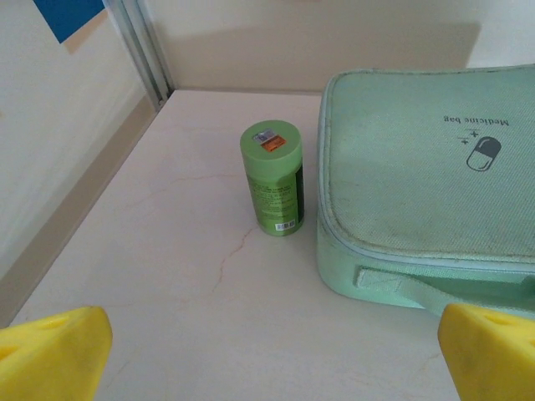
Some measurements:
**Determine the physical width of the green cylindrical bottle at (272, 148). (Unit: mm)**
About 46 mm.

**What's the distance from my viewpoint to the green cylindrical bottle at (272, 148)? (Unit: mm)**
About 257 mm.

**Can you tell how far the mint-green zip case at (426, 154) is from the camera? (Unit: mm)**
About 261 mm.

